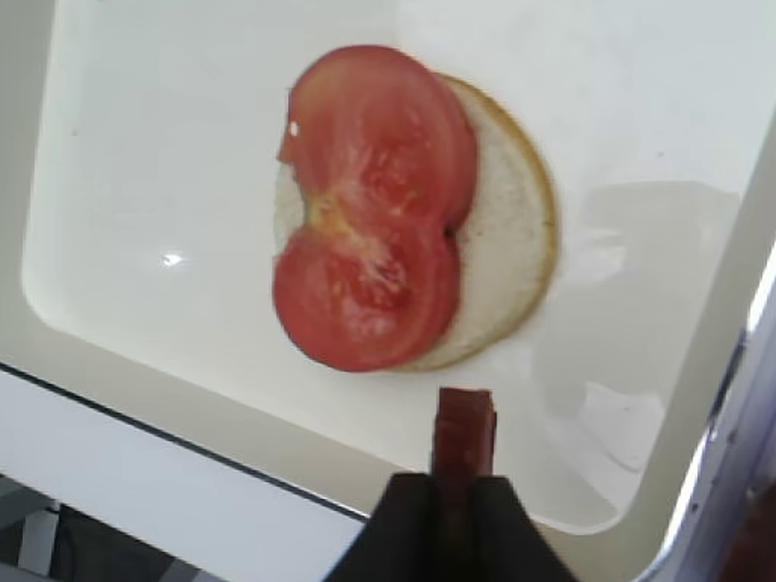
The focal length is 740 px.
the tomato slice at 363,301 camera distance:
21.3 centimeters
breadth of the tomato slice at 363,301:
3.9 centimeters
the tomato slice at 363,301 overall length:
5.6 centimeters
